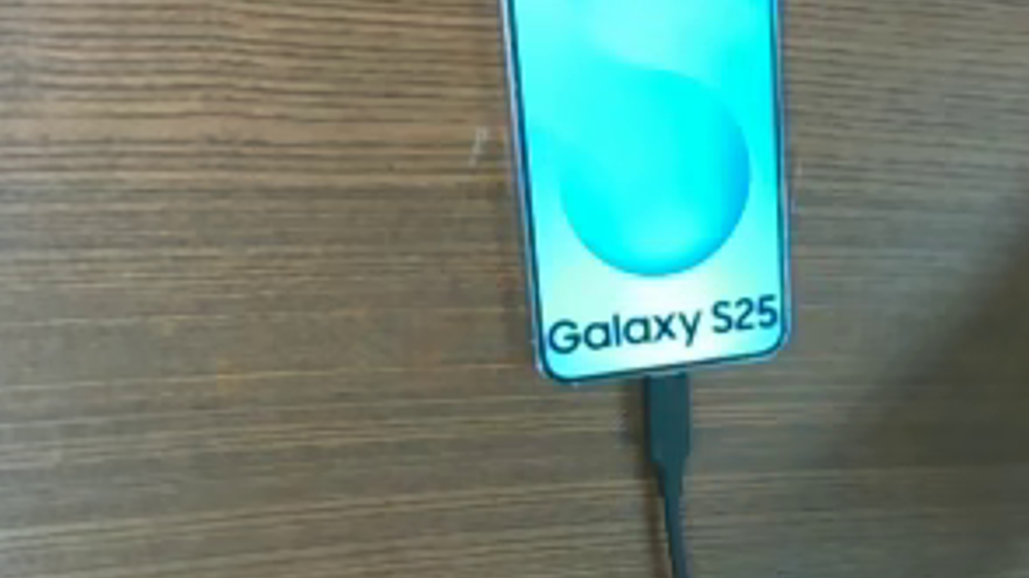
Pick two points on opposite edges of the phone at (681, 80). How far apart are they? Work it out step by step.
Actual size ~ 6.9 cm
Endpoints: (512, 87), (778, 76)
Size in the image = sqrt((778 - 512)**2 + (87 - 76)**2) = 266 px
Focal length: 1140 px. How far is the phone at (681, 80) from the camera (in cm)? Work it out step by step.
Distance = focal length * actual size / size in the image = 1140 * 6.9 / 266 = 29.6 cm
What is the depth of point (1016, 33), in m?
0.320
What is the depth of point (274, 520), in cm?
29.0
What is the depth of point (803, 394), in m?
0.327
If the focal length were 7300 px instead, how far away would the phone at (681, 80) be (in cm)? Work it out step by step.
Distance = focal length * actual size / size in the image = 7300 * 6.9 / 266 = 189.4 cm
